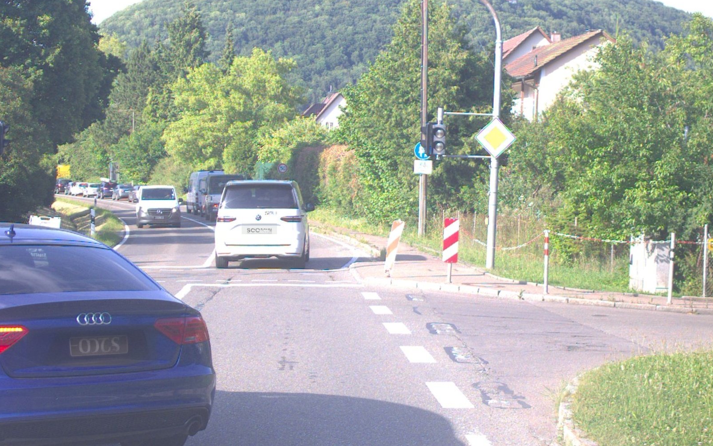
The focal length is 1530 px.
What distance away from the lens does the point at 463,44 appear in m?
52.8

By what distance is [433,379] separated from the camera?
13138mm

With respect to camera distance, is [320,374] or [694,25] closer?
[320,374]

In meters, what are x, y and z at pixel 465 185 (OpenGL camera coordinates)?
(3.74, 1.29, -52.65)

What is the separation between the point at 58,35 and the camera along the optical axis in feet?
228

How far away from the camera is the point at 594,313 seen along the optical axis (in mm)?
22627

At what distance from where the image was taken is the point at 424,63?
52.6m

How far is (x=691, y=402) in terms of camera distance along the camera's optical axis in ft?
36.4

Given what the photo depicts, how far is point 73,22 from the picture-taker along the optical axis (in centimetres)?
7044

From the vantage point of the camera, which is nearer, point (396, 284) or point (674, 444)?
point (674, 444)

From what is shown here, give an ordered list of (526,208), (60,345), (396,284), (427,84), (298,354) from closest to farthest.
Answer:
1. (60,345)
2. (298,354)
3. (396,284)
4. (526,208)
5. (427,84)

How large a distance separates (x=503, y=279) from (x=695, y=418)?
17.4 metres

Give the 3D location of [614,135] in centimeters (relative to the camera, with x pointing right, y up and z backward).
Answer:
(463, 156, -2757)

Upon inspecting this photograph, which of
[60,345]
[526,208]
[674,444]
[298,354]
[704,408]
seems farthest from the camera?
[526,208]

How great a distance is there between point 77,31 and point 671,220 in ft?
157

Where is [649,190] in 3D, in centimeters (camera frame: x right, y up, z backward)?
(516, 57, -2701)

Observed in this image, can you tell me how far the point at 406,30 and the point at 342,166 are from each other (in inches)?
760

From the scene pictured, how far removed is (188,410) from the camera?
782 cm

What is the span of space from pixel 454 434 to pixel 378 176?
161 ft

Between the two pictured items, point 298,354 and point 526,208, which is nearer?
point 298,354

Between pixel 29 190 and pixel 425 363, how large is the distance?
36.2m

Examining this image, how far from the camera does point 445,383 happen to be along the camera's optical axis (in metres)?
12.7

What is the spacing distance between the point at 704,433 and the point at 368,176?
58612 millimetres
